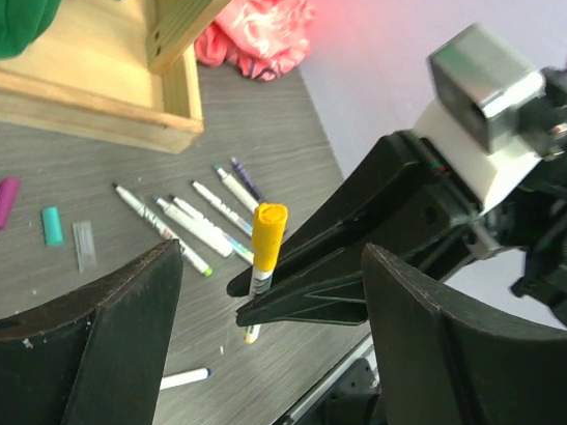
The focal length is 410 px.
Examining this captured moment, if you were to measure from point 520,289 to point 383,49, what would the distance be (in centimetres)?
51.3

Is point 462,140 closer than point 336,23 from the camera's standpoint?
Yes

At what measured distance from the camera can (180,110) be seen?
16.92 inches

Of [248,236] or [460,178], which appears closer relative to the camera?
[460,178]

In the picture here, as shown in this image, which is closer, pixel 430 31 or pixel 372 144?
pixel 430 31

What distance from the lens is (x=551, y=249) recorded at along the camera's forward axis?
0.245m

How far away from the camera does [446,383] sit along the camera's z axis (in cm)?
7.4

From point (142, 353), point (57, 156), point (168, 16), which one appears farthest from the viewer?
point (168, 16)

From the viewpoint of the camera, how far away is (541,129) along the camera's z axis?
15.4cm

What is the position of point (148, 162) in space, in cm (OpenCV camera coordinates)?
(-14.2, -5.3, 42.5)

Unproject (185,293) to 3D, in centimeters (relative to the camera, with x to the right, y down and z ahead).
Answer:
(-9.9, 8.2, 40.8)

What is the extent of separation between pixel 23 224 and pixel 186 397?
208mm

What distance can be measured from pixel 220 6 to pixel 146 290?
35.2 cm

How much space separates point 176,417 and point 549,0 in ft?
2.131

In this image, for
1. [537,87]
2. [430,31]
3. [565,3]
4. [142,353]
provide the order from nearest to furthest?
[142,353] → [537,87] → [565,3] → [430,31]

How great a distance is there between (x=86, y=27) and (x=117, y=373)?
432 mm

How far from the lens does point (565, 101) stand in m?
0.150

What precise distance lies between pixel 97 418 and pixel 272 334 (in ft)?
1.330

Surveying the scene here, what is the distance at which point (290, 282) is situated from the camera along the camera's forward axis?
20.9 cm

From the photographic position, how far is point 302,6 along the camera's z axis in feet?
2.330

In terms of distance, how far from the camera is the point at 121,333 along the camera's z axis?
0.295 ft

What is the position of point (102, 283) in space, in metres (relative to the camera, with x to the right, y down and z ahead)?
(-0.045, 0.018, 0.100)

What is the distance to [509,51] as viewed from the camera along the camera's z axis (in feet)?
0.516
